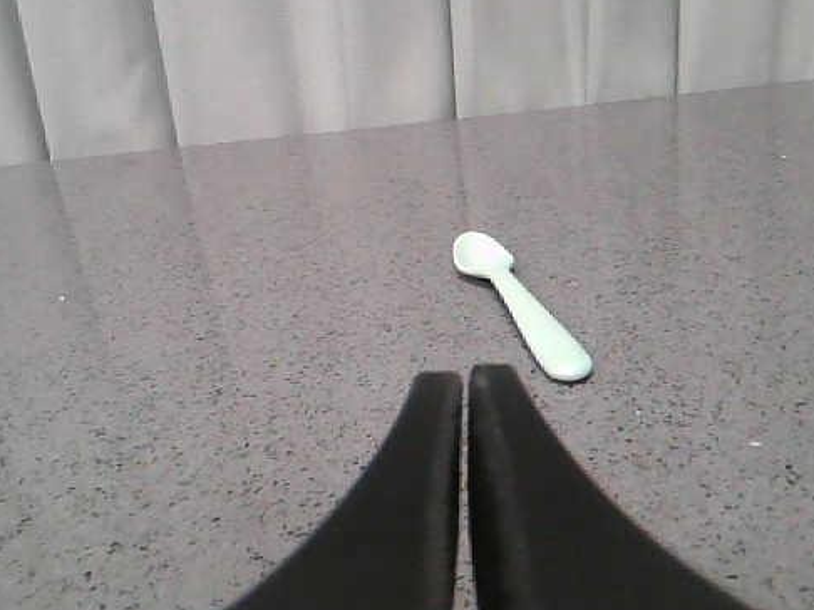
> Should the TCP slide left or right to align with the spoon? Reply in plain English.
It's right for the spoon.
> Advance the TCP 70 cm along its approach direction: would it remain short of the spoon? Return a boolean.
False
